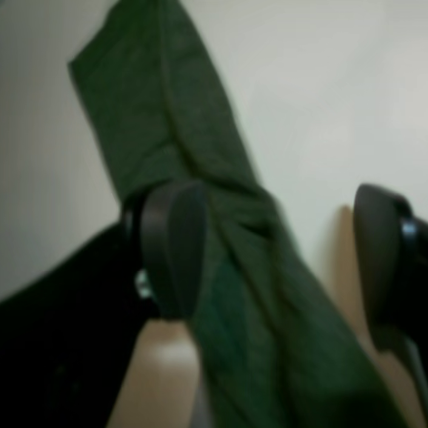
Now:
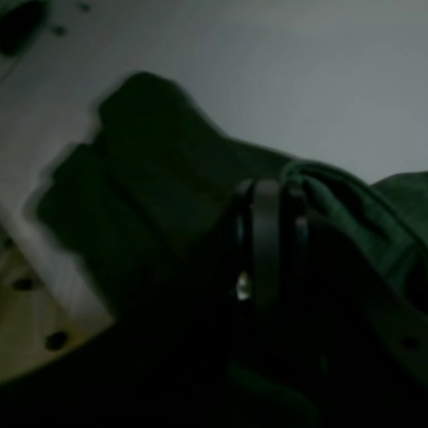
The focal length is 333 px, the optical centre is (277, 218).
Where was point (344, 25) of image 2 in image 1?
[17, 211]
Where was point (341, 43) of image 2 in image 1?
[15, 232]
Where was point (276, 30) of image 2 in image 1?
out of view
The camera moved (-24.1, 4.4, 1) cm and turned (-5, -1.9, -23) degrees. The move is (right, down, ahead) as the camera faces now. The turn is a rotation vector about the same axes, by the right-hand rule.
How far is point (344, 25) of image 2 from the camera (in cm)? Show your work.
Same point in image 1: (17, 211)
Lens distortion: small
Without the rotation = (17, 211) rotated by (5, 1.9, 23) degrees = (58, 84)
Disparity in x = 58 - 344 = -286 px
Pixels from centre = 58 - 277 = -219 px
Depth = (focal length * move right - pixels from centre * move ahead) / disparity = (333 * (-24.1) - (-219) * 1) / (-286) = (-8025.3 - (-219)) / (-286) = -7806.3 / (-286) = 27.3 cm
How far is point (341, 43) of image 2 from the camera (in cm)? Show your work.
Same point in image 1: (15, 232)
Lens distortion: small
Without the rotation = (15, 232) rotated by (5, 1.9, 23) degrees = (50, 103)
Disparity in x = 50 - 341 = -291 px
Pixels from centre = 50 - 277 = -227 px
Depth = (focal length * move right - pixels from centre * move ahead) / disparity = (333 * (-24.1) - (-227) * 1) / (-291) = (-8025.3 - (-227)) / (-291) = -7798.3 / (-291) = 26.8 cm
